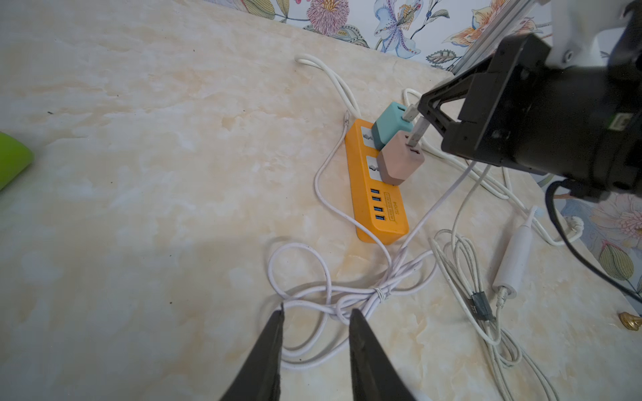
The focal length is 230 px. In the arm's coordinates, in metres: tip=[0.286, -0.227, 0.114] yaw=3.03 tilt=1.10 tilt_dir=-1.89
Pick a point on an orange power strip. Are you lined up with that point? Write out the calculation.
Orange power strip: pixel (378, 204)
Spot straight below the gripper: (268, 339)
Gap right in the picture ≈ 0.098 m
Gap up in the picture ≈ 0.119 m
Picture right, in the arm's axes = (cos(yaw), sin(yaw)) = (cos(3.03), sin(3.03)) = (-0.994, 0.111)
Picture up, in the arm's axes = (-sin(yaw), cos(yaw)) = (-0.111, -0.994)
Move = gap right × picture right + gap up × picture up = 0.098 × (-0.994, 0.111) + 0.119 × (-0.111, -0.994) = (-0.111, -0.107) m
Target = tip + move = (0.286, -0.227) + (-0.111, -0.107) = (0.175, -0.334) m
Distance to move = √((-0.111)² + (-0.107)²) = 0.154 m
Lined up (within 0.02 m)? 0.154 ≥ 0.02, so no
